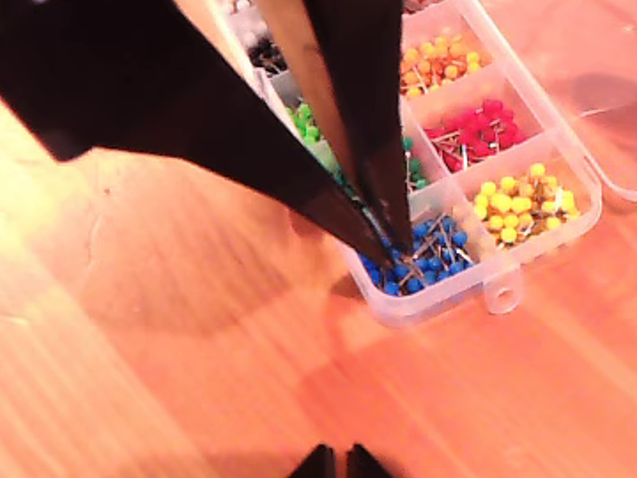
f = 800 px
The z-distance from the camera to the point at (149, 457) is 19.8 centimeters.
The depth at the point at (15, 229) is 23.2 centimeters.
The distance between the lens and the point at (620, 292) is 20.6 centimeters.
The depth of the point at (9, 439) is 20.3 centimeters.
From where the picture was taken, the point at (260, 55) is about 24.0 centimeters away.
The photo places the point at (616, 229) at a depth of 21.4 centimeters.
The estimated depth of the point at (236, 292) from the camera is 21.6 centimeters.
